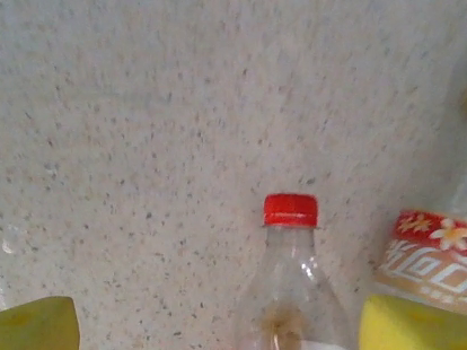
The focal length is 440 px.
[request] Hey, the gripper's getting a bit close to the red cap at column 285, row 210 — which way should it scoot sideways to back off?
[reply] Left
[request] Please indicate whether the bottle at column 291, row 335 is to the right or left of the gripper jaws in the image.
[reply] Right
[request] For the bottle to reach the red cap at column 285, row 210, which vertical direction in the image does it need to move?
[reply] Up
